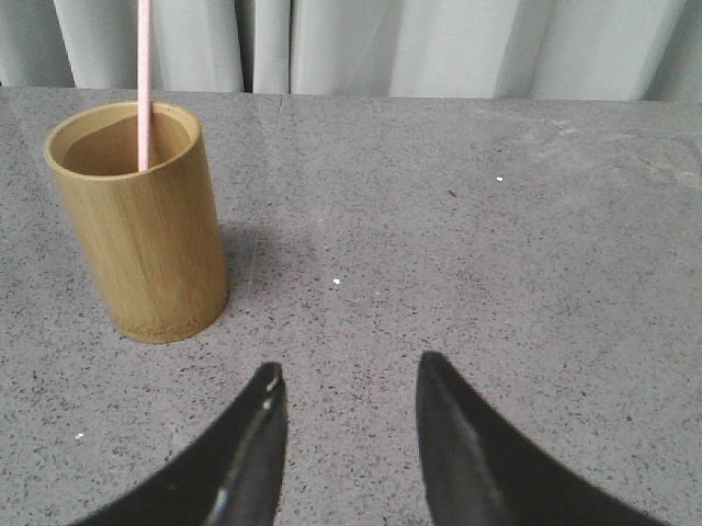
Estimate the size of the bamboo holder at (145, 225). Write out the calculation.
Physical span ≈ 14.7 cm
Opposite edges: (108, 105), (198, 331)
Span in pixels = sqrt((198 - 108)^2 + (331 - 105)^2) = 243 px
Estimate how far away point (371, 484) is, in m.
0.285
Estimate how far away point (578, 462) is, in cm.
29.8
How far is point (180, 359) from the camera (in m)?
0.338
